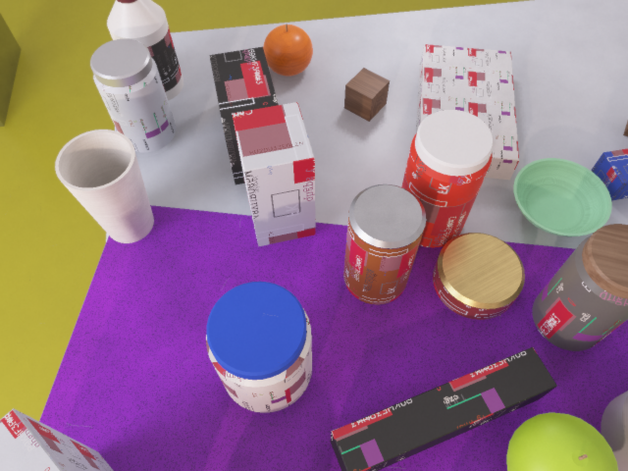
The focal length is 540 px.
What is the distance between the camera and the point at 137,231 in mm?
577

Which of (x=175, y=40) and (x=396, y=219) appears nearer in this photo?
(x=396, y=219)

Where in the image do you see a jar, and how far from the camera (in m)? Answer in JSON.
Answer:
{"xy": [133, 93], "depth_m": 0.572}

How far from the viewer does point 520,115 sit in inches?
26.96

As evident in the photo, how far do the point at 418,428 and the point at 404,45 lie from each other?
0.523 m

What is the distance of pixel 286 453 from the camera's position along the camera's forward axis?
18.84 inches

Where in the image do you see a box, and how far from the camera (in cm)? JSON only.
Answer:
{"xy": [278, 172], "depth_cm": 48.6}

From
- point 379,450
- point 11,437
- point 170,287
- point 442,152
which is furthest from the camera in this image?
point 170,287

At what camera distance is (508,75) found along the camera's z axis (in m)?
0.670

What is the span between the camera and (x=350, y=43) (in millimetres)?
756

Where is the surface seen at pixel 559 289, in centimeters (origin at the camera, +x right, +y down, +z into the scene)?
(21.5, 4.8, 47.7)

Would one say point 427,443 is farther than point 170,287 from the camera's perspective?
No

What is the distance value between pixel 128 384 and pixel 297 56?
0.430 metres

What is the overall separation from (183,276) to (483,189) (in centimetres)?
34.9

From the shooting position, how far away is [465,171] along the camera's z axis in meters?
0.472

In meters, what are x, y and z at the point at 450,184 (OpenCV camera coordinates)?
(0.122, -0.045, 0.484)

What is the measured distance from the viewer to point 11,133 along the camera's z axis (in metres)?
1.611

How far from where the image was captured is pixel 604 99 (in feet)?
2.289

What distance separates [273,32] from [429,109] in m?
0.219
